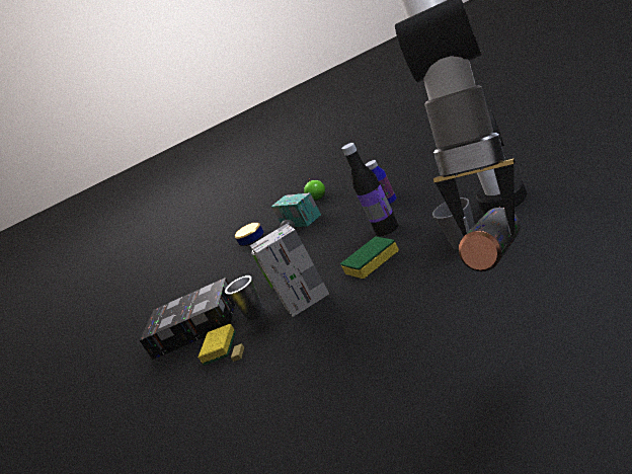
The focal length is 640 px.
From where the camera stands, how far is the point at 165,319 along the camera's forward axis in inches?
60.80

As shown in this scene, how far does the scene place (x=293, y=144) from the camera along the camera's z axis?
9.176 ft

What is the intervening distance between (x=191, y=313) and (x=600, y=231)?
892 mm

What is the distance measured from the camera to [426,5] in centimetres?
81.6

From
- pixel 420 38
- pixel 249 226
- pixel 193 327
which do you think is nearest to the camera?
pixel 420 38

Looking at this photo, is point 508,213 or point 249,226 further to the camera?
point 249,226

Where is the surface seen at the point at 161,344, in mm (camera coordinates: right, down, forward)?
(-362, 253, 1509)

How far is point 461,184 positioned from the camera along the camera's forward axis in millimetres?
1596

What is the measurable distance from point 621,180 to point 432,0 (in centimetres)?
65.8

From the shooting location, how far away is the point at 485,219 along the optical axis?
2.790 feet

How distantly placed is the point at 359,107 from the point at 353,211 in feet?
3.85

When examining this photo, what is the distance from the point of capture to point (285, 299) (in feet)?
4.50

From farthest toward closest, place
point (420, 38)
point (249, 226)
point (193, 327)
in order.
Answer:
point (249, 226) > point (193, 327) > point (420, 38)

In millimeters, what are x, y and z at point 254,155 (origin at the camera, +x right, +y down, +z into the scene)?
(-281, -374, 2952)

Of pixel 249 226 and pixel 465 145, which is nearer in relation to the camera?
pixel 465 145

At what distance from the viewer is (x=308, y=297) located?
1.39 meters

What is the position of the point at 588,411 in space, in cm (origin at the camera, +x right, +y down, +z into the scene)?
(34.1, 21.8, 80.5)

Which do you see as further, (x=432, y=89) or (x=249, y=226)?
(x=249, y=226)

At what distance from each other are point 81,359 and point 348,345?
0.89 m

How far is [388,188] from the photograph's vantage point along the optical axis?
168.9 centimetres

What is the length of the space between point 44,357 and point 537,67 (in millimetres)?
1813

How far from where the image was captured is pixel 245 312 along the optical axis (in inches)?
57.35

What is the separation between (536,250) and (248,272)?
80.4 cm
